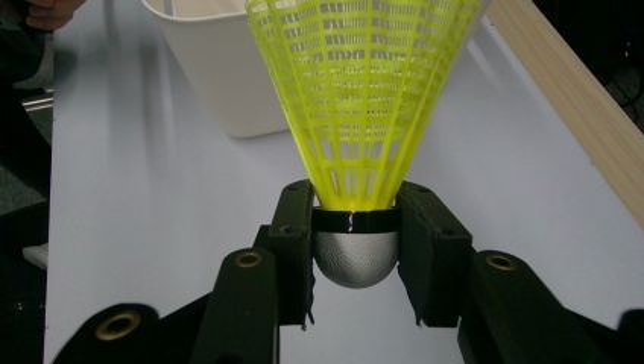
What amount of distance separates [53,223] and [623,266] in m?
0.499

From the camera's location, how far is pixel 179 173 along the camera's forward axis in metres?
0.312

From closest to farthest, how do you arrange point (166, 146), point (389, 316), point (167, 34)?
point (167, 34) < point (389, 316) < point (166, 146)

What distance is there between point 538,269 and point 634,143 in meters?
0.213

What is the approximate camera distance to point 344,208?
81 millimetres

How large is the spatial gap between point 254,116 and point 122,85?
0.175 metres

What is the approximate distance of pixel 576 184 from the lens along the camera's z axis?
315 mm

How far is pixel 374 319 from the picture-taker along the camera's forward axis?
0.260 m

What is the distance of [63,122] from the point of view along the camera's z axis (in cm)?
33.4

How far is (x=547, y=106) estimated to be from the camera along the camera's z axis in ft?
1.159

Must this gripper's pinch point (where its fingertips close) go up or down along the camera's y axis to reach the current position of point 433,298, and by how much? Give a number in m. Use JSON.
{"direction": "down", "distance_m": 0.019}

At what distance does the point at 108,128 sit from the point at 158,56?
0.330 feet

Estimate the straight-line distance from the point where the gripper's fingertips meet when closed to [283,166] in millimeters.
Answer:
210

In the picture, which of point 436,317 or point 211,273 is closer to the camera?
point 436,317

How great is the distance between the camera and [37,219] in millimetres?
464

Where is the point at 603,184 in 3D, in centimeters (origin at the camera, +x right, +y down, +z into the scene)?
(27.2, 0.2, 31.6)

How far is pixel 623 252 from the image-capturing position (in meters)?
0.288

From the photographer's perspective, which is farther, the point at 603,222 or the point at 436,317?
the point at 603,222

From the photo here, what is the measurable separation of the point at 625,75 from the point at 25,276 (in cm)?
172.2

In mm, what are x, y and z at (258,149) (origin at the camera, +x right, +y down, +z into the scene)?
(-61, -32, 324)

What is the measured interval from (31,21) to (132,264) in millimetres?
236

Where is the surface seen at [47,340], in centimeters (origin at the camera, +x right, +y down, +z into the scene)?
(-21.0, 12.2, 25.2)

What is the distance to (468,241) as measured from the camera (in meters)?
0.070

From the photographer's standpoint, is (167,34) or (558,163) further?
(558,163)

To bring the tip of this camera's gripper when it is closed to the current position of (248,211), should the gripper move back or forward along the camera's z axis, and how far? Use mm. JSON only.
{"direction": "forward", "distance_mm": 185}

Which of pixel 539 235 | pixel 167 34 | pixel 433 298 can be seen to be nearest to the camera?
pixel 433 298

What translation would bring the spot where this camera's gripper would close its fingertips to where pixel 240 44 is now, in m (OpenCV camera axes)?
(-0.061, -0.095, 0.099)
